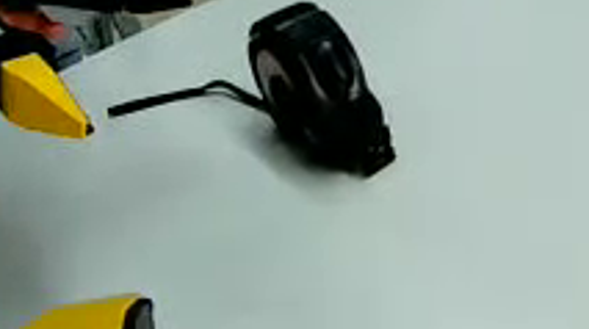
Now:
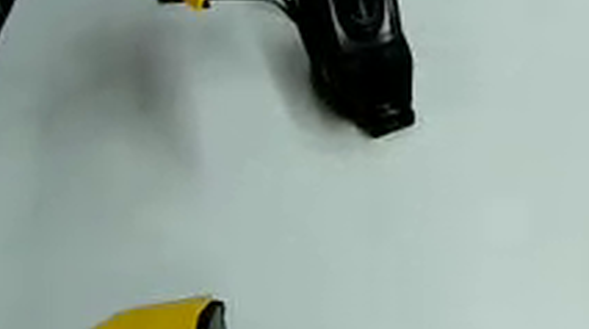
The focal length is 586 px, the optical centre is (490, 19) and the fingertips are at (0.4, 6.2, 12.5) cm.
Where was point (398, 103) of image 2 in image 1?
[381, 144]
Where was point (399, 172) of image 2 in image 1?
[398, 199]
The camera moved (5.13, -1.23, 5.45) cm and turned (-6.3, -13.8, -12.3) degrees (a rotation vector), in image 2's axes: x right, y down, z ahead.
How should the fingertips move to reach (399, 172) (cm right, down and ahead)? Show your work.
In image 1: (398, 199)
Lens distortion: small
Without the rotation = (398, 199) rotated by (6.3, 13.8, 12.3) degrees = (512, 121)
Parallax in x = 512 - 399 = 113 px
Pixels from centre = 512 - 490 = 22 px
Depth = (focal length * move right - pixels from centre * move ahead) / parallax = (586 * 5.13 - 22 * 5.45) / 113 = (3006.18 - 119.9) / 113 = 2886.28 / 113 = 25.5 cm
Right of the camera ~ -4.1 cm
Down from the camera ~ 6.9 cm
Offset = (right, down, depth) - fingertips = (-4.1, 6.9, 25.5) - (0.4, 6.2, 12.5) = (-4.5, 0.7, 13.0) cm
If I closed now, would that point be between the fingertips? no
